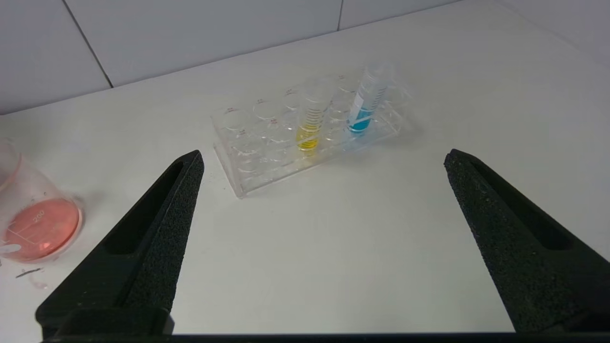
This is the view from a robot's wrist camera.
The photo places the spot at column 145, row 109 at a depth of 0.44 m.
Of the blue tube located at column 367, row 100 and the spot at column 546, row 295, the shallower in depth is the spot at column 546, row 295.
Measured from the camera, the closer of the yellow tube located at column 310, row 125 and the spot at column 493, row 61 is the yellow tube located at column 310, row 125.
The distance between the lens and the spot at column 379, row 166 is 0.41 m.
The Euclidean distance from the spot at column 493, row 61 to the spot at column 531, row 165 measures 0.24 m.
